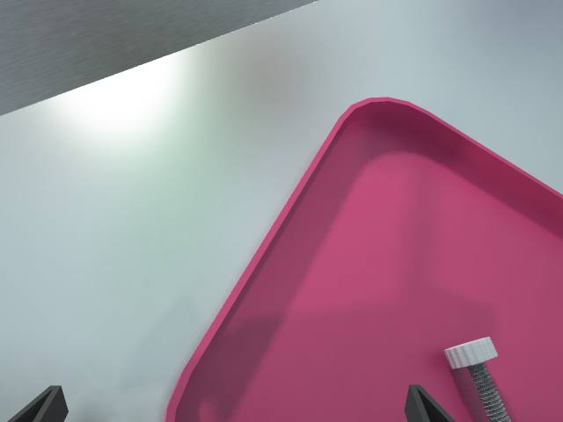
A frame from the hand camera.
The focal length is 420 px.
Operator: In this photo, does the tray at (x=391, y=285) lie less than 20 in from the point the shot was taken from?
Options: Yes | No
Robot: Yes
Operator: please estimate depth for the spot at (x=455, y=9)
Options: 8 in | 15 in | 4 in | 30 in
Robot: 15 in
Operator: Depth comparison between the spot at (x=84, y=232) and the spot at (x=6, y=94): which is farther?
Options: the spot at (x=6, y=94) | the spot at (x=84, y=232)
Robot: the spot at (x=6, y=94)
